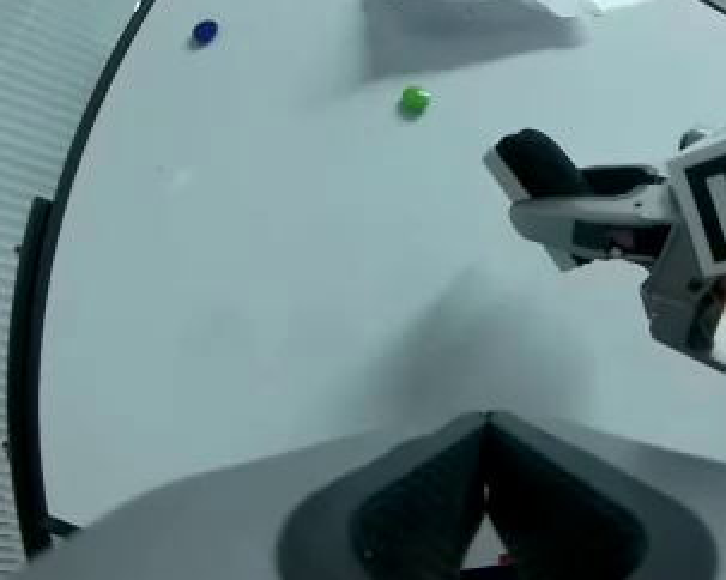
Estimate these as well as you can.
**Question:** Using depth, how far is the surface at x=710, y=379 from the surface at x=363, y=135 (centimeters)? Tell me briefly.
**Answer:** Roughly 44.6 centimetres.

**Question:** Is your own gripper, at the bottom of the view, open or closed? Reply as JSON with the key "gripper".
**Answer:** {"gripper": "closed"}

**Question:** Find the distance between the spot at x=533, y=164 and the blue magnet at x=202, y=32. (Unit: centimeters) Tell me briefly.
**Answer:** Close to 35.1 centimetres.

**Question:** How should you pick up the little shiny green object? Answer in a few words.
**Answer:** Pinch it gently with your fingertips.

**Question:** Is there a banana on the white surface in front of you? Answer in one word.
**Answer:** No

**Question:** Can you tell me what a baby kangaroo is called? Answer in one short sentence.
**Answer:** A baby kangaroo is called a joey.

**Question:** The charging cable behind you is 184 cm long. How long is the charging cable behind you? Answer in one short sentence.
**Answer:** The charging cable is 184 cm long.

